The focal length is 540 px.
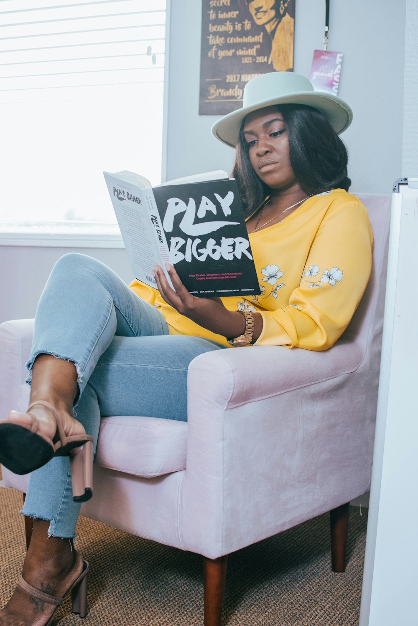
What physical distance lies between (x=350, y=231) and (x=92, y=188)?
1.37m

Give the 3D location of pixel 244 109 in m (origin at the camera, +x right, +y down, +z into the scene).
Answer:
(0.08, -0.47, 1.25)

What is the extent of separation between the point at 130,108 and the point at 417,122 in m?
1.51

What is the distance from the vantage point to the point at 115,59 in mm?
2080

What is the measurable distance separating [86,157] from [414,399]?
1.87 meters

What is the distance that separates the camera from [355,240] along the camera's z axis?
43.3 inches

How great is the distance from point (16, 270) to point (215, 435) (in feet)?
5.38

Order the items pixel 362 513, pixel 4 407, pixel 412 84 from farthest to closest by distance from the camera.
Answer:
pixel 362 513 > pixel 4 407 > pixel 412 84

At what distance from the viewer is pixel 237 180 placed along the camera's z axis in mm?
1440

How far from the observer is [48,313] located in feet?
2.89

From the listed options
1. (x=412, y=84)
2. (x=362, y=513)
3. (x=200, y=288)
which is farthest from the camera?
(x=362, y=513)

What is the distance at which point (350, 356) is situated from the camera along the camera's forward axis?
3.58ft

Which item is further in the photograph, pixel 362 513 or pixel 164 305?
pixel 362 513

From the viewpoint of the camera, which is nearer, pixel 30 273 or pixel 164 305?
pixel 164 305

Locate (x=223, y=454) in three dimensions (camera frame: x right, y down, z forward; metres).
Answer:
(0.02, 0.22, 0.83)

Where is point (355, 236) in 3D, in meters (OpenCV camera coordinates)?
(0.30, -0.16, 1.10)

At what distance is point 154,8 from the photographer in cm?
200

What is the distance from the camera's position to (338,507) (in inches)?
45.0

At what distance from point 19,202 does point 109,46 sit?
74cm

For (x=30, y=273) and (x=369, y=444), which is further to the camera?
(x=30, y=273)

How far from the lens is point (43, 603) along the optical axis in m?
0.84

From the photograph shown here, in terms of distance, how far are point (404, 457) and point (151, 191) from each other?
22.9 inches

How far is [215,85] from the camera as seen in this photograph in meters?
1.88
